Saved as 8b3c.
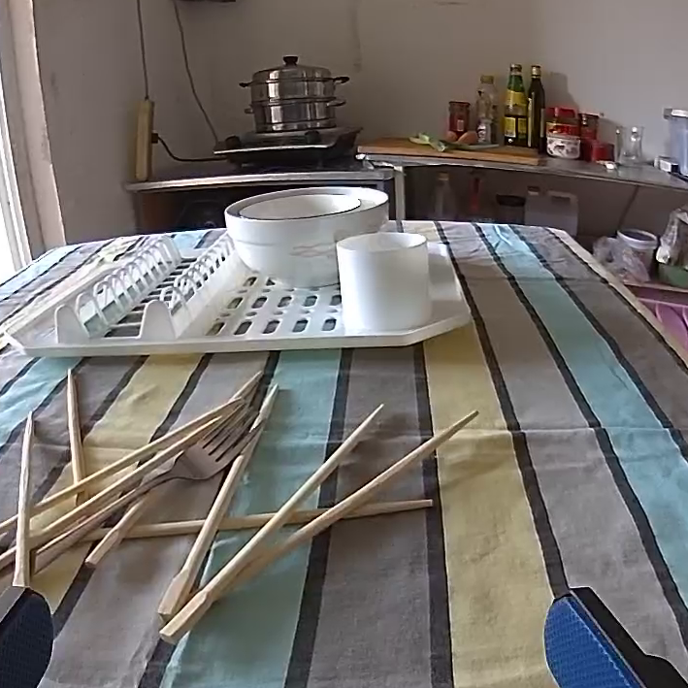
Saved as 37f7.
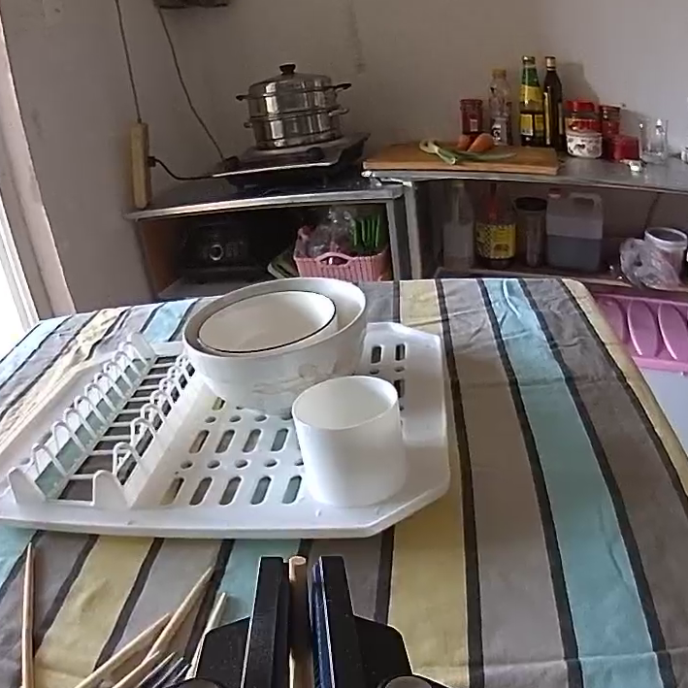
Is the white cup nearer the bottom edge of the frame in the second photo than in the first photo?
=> yes
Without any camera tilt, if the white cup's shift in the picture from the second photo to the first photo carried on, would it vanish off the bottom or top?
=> top
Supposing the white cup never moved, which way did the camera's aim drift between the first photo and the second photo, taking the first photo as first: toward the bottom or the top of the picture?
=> the top
